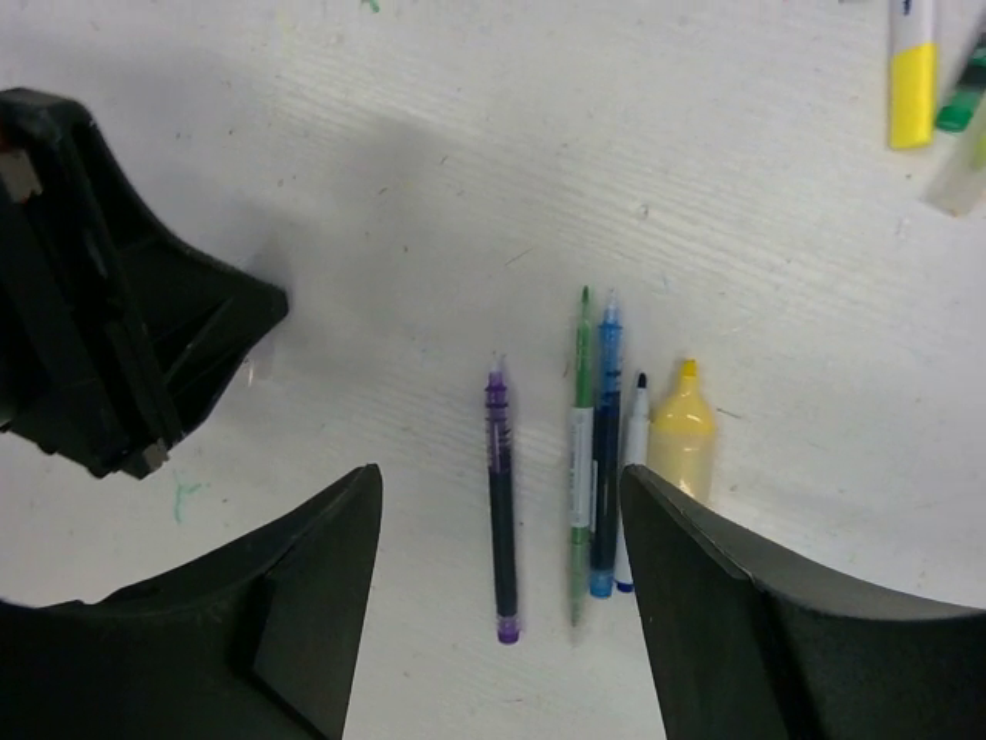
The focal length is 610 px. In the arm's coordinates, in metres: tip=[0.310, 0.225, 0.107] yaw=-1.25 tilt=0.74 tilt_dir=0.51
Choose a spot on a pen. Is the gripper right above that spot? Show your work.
Pen: at (498, 409)
Going straight down, the gripper lands at: (542, 388)
Error right in the picture ≈ -0.017 m
Error up in the picture ≈ -0.008 m
Picture right, in the arm's axes = (cos(yaw), sin(yaw)) = (cos(-1.25), sin(-1.25)) = (0.315, -0.949)
Picture up, in the arm's axes = (-sin(yaw), cos(yaw)) = (0.949, 0.315)
Move = error right · picture right + error up · picture up = -0.017 · (0.315, -0.949) + (-0.008) · (0.949, 0.315) = (-0.013, 0.014) m
Goal = tip + move = (0.310, 0.225) + (-0.013, 0.014) = (0.297, 0.239) m
Length of the move = √((-0.013)² + 0.014²) = 0.019 m
Lined up (within 0.02 m)? 0.019 < 0.02, so yes
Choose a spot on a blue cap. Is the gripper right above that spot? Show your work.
Blue cap: at (601, 585)
Going straight down, the gripper lands at: (542, 388)
Error right in the picture ≈ 0.026 m
Error up in the picture ≈ -0.078 m
Picture right, in the arm's axes = (cos(yaw), sin(yaw)) = (cos(-1.25), sin(-1.25)) = (0.315, -0.949)
Picture up, in the arm's axes = (-sin(yaw), cos(yaw)) = (0.949, 0.315)
Move = error right · picture right + error up · picture up = 0.026 · (0.315, -0.949) + (-0.078) · (0.949, 0.315) = (-0.066, -0.049) m
Goal = tip + move = (0.310, 0.225) + (-0.066, -0.049) = (0.244, 0.176) m
Length of the move = √((-0.066)² + (-0.049)²) = 0.082 m
Lined up (within 0.02 m)? 0.082 ≥ 0.02, so no
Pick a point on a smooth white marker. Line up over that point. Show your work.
Smooth white marker: at (638, 427)
Going straight down, the gripper lands at: (542, 388)
Error right in the picture ≈ 0.038 m
Error up in the picture ≈ -0.013 m
Picture right, in the arm's axes = (cos(yaw), sin(yaw)) = (cos(-1.25), sin(-1.25)) = (0.315, -0.949)
Picture up, in the arm's axes = (-sin(yaw), cos(yaw)) = (0.949, 0.315)
Move = error right · picture right + error up · picture up = 0.038 · (0.315, -0.949) + (-0.013) · (0.949, 0.315) = (0.000, -0.040) m
Goal = tip + move = (0.310, 0.225) + (0.000, -0.040) = (0.310, 0.185) m
Length of the move = √(0.000² + (-0.040)²) = 0.040 m
Lined up already (within 0.02 m)? 0.040 ≥ 0.02, so no
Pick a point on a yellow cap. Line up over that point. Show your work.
Yellow cap: at (915, 65)
Going straight down, the gripper lands at: (542, 388)
Error right in the picture ≈ 0.123 m
Error up in the picture ≈ 0.112 m
Picture right, in the arm's axes = (cos(yaw), sin(yaw)) = (cos(-1.25), sin(-1.25)) = (0.315, -0.949)
Picture up, in the arm's axes = (-sin(yaw), cos(yaw)) = (0.949, 0.315)
Move = error right · picture right + error up · picture up = 0.123 · (0.315, -0.949) + 0.112 · (0.949, 0.315) = (0.145, -0.081) m
Goal = tip + move = (0.310, 0.225) + (0.145, -0.081) = (0.455, 0.144) m
Length of the move = √(0.145² + (-0.081)²) = 0.166 m
Lined up already (within 0.02 m)? 0.166 ≥ 0.02, so no
